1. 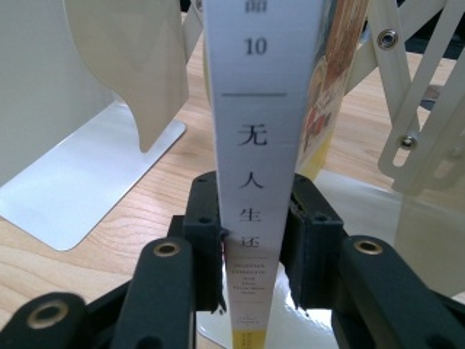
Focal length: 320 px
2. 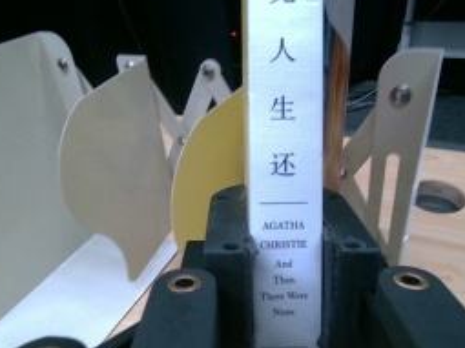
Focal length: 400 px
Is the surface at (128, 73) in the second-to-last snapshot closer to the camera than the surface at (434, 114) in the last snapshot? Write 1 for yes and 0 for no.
1
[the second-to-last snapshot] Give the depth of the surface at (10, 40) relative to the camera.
Around 0.194 m.
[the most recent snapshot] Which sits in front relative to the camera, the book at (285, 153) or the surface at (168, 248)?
The book at (285, 153).
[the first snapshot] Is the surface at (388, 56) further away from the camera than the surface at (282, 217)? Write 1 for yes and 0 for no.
1
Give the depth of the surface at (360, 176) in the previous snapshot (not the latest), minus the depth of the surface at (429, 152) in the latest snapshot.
-0.184 m.
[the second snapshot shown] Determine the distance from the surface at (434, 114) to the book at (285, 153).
Around 1.910 m.
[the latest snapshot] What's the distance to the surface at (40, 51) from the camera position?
Around 0.283 m.
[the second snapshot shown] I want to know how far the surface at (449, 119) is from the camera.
Around 1.693 m.
